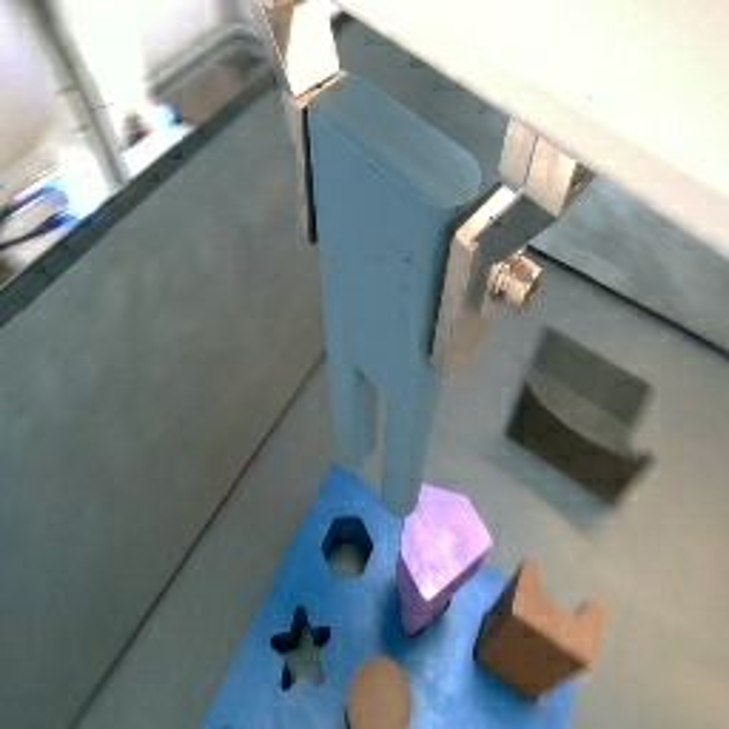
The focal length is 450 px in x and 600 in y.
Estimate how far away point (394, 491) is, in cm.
22.2
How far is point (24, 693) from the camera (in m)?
0.334
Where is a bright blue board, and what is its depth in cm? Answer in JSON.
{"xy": [360, 613], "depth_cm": 34.9}
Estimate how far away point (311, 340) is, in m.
0.512
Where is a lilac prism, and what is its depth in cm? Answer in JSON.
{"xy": [445, 542], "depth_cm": 27.2}
